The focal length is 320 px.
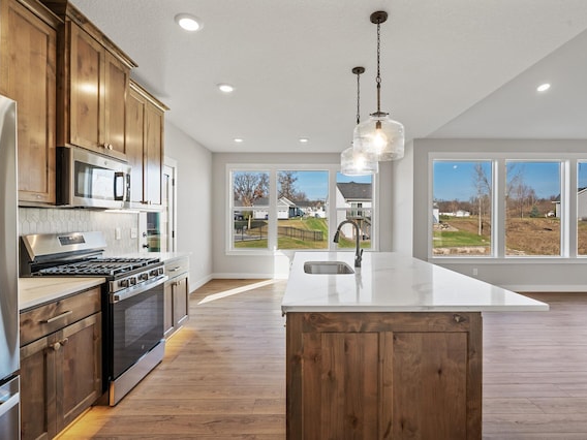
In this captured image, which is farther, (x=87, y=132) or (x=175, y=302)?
(x=175, y=302)

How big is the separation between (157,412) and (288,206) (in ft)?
15.5

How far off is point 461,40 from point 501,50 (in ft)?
1.24

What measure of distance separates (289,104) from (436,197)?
3.29 m

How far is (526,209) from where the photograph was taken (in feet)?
17.7

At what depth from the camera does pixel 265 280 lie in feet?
20.4

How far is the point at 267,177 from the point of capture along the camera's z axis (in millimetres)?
6509

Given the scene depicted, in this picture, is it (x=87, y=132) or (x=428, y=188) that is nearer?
(x=87, y=132)

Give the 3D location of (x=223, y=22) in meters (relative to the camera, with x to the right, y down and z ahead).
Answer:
(-0.45, -1.27, 2.07)

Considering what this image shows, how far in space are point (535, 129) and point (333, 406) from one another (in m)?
5.42

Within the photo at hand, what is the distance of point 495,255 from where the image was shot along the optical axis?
5.34 meters

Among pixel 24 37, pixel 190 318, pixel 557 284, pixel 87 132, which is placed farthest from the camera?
pixel 557 284

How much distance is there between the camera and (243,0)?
6.07 ft

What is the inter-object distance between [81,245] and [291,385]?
220cm

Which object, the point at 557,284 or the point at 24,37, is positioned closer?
the point at 24,37

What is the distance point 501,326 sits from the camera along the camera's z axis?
3576mm

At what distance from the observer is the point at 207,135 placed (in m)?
5.12

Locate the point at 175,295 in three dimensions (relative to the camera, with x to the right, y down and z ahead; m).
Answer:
(-1.18, 0.76, 3.24)

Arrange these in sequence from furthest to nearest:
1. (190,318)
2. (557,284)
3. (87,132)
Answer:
(557,284) → (190,318) → (87,132)

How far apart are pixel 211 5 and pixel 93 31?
0.93 metres

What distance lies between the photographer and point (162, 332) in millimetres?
2822

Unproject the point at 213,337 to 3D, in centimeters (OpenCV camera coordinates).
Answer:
(-83, 123, 338)

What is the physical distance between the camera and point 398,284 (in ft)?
5.86
